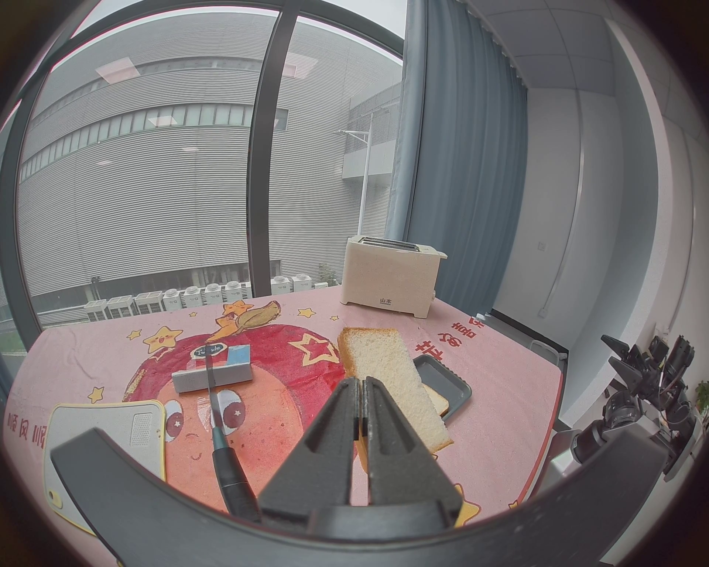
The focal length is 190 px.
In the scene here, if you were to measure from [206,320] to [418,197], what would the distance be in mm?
888

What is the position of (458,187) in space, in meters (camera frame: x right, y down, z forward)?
(0.591, -0.551, 0.948)

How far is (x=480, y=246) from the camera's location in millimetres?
1283

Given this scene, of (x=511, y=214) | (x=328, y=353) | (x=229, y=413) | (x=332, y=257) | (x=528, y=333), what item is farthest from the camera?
(x=528, y=333)

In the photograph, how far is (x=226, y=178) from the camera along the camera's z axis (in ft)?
1.833

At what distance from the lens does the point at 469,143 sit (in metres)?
0.866

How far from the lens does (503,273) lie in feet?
5.904

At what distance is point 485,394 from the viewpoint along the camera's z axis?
26.0cm

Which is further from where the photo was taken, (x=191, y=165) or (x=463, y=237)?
(x=463, y=237)

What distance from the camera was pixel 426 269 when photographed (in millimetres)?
435

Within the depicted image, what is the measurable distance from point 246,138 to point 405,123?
647 mm

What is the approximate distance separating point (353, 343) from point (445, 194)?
2.960ft

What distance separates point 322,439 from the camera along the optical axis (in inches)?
2.01

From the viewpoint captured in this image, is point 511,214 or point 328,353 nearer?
point 328,353

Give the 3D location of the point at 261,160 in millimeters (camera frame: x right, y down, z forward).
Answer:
(-321, -433, 562)

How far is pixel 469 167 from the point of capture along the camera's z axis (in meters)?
0.936

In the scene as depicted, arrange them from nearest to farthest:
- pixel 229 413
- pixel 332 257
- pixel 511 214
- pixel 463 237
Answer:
pixel 229 413
pixel 332 257
pixel 463 237
pixel 511 214

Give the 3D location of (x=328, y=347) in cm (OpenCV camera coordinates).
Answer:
(-4.8, 11.5, 34.9)

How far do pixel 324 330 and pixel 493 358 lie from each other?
362mm

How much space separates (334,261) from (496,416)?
2.690 ft

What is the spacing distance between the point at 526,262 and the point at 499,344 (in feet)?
6.322

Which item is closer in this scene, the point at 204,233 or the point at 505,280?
the point at 204,233

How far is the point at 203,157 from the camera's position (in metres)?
0.486
